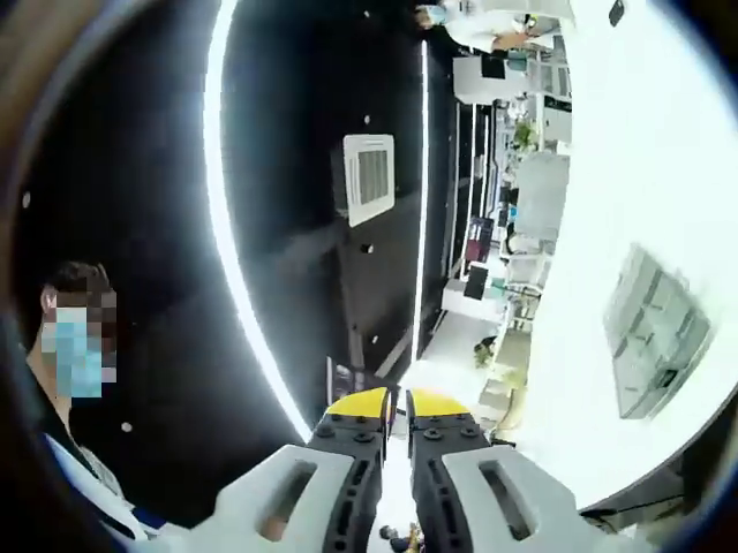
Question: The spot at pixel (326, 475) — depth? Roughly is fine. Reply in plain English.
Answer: It's roughly 4cm from the lens.

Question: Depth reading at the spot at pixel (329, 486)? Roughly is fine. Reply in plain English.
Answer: Depth: 4cm.

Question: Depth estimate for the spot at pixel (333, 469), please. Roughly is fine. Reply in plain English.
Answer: Around 5cm.

